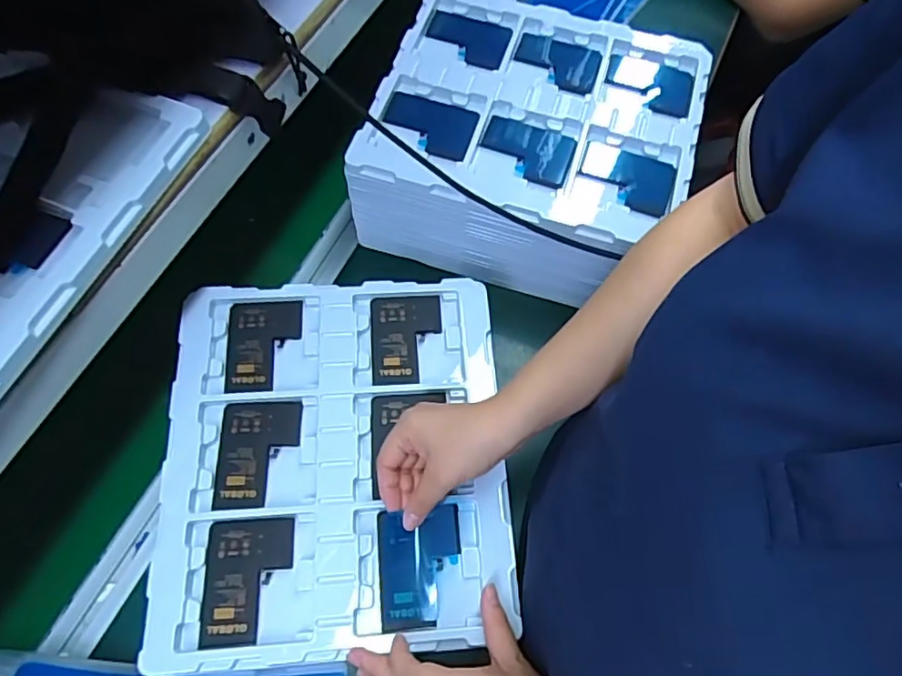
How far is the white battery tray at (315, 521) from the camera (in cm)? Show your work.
Endpoints: (328, 284), (328, 664)
Real size ≈ 32.2 cm
Size in the image = 664 - 284 = 380 px
Focal length ≈ 600 px
Depth = focal length · real size / size in the image = 600 · 32.2 / 380 = 50.8 cm
